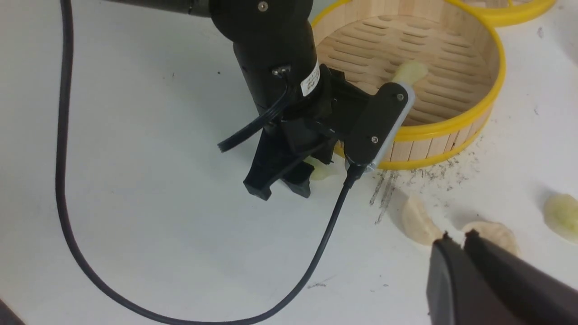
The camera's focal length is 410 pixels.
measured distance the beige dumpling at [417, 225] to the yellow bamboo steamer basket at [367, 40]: 24.9 cm.
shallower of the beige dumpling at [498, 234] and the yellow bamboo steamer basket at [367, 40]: The beige dumpling.
